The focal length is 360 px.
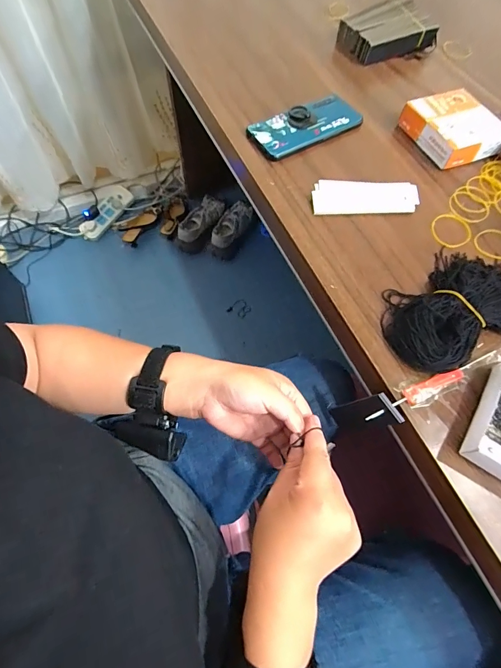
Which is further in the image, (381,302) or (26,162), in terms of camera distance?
(26,162)

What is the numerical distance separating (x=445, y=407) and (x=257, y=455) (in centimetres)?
23.1

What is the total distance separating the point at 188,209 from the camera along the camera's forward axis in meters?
1.342

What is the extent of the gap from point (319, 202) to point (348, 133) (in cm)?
15.0

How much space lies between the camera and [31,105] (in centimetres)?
101.7

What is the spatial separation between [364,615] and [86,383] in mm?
369

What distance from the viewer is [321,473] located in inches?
10.98

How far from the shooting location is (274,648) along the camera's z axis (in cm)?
25.2

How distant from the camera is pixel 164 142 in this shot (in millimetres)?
1371

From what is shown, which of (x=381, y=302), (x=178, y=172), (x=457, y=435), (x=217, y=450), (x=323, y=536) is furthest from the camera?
(x=178, y=172)

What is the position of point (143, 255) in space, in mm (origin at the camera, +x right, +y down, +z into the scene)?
(-394, -289, 1307)

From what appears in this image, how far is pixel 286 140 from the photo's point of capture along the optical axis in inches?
19.01

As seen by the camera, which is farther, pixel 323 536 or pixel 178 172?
pixel 178 172

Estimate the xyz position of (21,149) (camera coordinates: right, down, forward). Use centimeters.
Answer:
(-72.6, -58.4, 112.5)

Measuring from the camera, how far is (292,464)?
0.304 m

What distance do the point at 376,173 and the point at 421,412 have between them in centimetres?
33.4

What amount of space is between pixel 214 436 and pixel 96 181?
1.233 metres

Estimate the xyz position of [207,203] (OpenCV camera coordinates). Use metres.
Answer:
(-0.164, -0.495, 1.346)

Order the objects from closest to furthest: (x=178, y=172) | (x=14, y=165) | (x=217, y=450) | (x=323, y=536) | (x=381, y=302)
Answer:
(x=323, y=536), (x=381, y=302), (x=217, y=450), (x=14, y=165), (x=178, y=172)

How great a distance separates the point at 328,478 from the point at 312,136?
441 millimetres

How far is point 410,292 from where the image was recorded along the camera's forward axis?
0.395 metres

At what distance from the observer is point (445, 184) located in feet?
1.538

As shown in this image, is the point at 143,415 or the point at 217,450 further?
the point at 217,450
